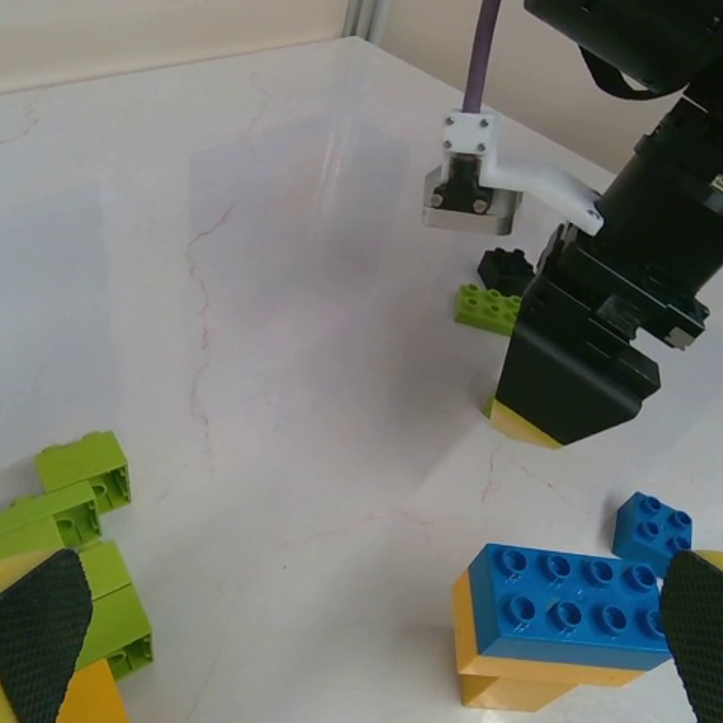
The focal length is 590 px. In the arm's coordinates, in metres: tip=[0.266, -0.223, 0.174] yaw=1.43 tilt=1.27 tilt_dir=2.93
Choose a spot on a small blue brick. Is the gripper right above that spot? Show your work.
Small blue brick: pixel (654, 530)
Going straight down, the gripper lands: below the image
Error right in the image ≈ 0.179 m
Error up in the image ≈ 0.113 m
Image right, in the arm's axes = (cos(yaw), sin(yaw)) = (cos(1.43), sin(1.43)) = (0.140, 0.990)
Image up, in the arm's axes = (-sin(yaw), cos(yaw)) = (-0.990, 0.140)
Move = error right × image right + error up × image up = 0.179 × (0.140, 0.990) + 0.113 × (-0.990, 0.140) = (-0.087, 0.193) m
Goal = tip + move = (0.266, -0.223) + (-0.087, 0.193) = (0.179, -0.030) m
Length of the move = √((-0.087)² + 0.193²) = 0.212 m
Lined up (within 0.02 m)? 0.212 ≥ 0.02, so no
